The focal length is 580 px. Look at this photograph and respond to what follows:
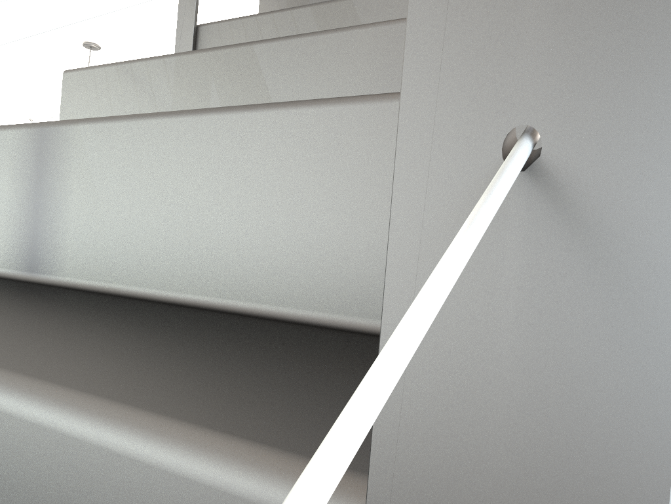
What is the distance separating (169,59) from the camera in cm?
85

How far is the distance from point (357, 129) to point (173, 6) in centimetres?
232

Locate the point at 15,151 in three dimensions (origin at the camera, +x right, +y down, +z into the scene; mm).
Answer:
(-339, -123, 616)

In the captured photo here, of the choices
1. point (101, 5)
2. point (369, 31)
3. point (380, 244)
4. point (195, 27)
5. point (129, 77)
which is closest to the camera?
point (380, 244)

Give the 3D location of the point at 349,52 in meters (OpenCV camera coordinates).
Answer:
(0.02, -0.26, 0.70)

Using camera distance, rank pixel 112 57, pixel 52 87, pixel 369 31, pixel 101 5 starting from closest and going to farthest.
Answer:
pixel 369 31, pixel 101 5, pixel 112 57, pixel 52 87

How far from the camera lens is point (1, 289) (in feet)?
1.59

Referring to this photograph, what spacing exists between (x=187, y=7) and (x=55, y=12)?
5.85 ft

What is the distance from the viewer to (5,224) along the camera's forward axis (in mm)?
620

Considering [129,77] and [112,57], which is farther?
[112,57]

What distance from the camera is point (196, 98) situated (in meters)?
0.82

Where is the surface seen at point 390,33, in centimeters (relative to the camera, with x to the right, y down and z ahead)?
(6, -27, 67)

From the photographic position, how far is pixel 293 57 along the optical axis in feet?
2.42

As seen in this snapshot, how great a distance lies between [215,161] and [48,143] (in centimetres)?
23

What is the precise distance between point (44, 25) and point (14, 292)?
2769 millimetres

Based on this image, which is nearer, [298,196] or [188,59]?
[298,196]

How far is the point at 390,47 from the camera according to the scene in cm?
67

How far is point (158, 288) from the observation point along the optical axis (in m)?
0.50

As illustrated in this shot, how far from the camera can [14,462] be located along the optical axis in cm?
18

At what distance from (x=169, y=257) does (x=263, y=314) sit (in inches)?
4.5

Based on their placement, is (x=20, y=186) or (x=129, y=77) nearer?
(x=20, y=186)

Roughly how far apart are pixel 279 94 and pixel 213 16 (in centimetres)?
196

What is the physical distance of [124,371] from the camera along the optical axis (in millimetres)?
214
